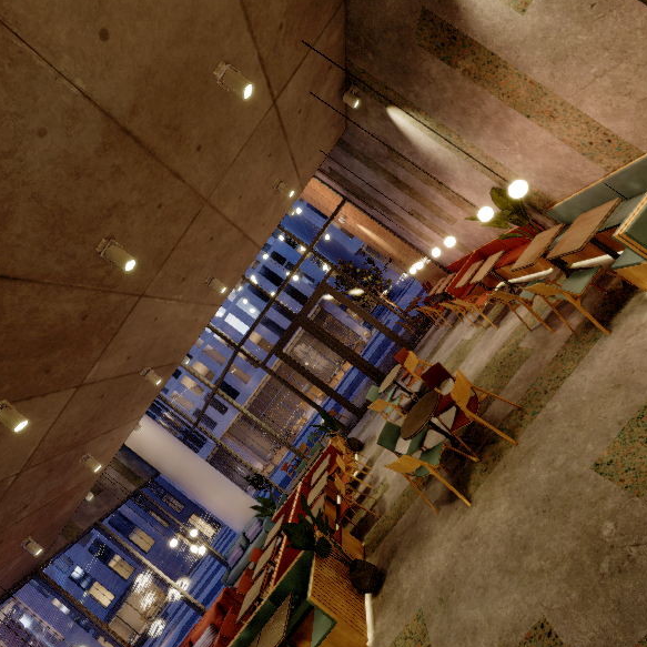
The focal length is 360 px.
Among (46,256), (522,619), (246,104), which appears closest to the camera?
(522,619)

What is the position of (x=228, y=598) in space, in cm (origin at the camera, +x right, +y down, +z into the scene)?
(-208, 598, 753)

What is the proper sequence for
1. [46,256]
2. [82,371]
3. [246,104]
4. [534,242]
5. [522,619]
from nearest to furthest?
[522,619]
[46,256]
[246,104]
[82,371]
[534,242]

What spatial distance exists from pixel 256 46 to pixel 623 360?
4.63 metres

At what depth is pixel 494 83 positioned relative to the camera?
4197 mm

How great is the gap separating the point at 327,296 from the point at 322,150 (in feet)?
181

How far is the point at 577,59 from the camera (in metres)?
3.40

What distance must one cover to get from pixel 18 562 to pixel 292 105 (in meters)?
9.69

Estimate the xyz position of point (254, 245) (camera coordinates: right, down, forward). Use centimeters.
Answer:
(-138, -154, 708)

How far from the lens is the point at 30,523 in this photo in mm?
6091

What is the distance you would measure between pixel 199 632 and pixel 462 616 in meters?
7.03

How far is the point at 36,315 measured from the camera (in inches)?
128

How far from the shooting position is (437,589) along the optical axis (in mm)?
3393

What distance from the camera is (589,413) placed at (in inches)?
127

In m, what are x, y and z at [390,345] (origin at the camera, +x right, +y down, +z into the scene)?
(3.53, 1.20, 19.09)

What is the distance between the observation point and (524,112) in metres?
4.28

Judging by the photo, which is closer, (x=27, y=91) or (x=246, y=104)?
(x=27, y=91)

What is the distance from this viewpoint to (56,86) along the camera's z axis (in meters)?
2.24

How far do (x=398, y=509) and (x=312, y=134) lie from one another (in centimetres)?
615

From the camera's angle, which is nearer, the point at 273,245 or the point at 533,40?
the point at 533,40

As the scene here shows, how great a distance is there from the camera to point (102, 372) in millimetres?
4989

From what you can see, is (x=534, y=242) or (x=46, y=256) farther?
(x=534, y=242)

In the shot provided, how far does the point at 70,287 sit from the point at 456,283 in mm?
7522
